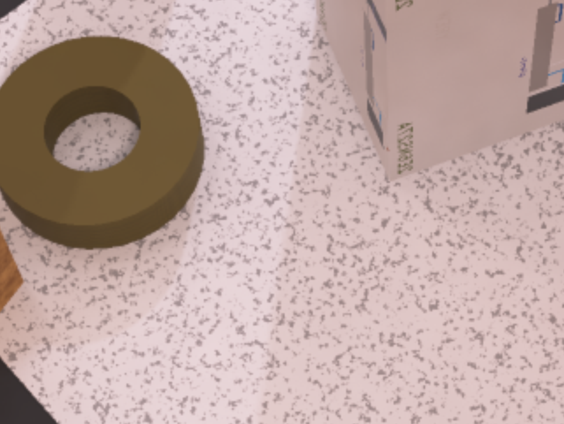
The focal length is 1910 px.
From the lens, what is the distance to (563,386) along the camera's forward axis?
0.610 metres

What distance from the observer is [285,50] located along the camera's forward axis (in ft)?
2.197

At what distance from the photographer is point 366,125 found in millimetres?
652

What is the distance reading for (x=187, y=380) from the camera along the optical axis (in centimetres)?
61.9

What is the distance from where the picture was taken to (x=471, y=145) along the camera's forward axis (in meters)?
0.642

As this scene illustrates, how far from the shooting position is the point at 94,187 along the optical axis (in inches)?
24.79

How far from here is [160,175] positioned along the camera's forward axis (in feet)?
2.068

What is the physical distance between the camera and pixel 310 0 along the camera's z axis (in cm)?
67.8

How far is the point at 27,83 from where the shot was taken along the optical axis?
2.126 feet
